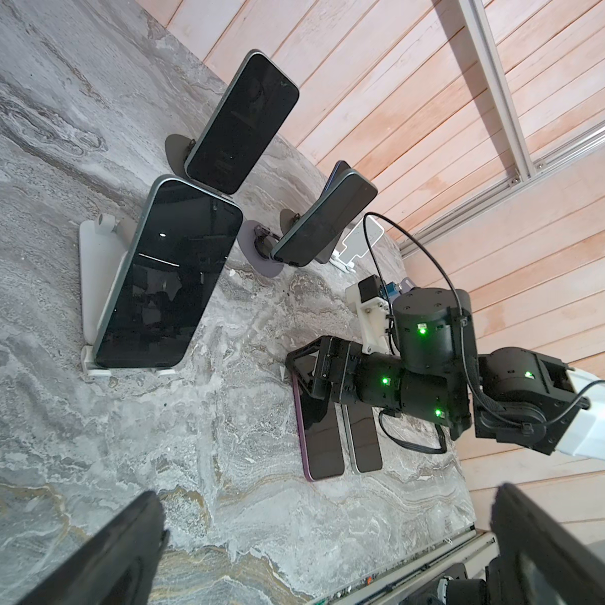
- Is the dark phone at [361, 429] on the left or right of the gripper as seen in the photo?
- right
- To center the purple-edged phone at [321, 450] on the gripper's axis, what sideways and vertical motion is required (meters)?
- left: 0.003 meters; down: 0.242 meters
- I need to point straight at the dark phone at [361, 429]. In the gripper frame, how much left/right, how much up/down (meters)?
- right: 0.055 meters; down: 0.281 meters
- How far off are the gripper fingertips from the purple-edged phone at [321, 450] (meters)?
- around 0.342 meters
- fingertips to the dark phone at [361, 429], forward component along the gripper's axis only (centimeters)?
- around 31.3 centimeters
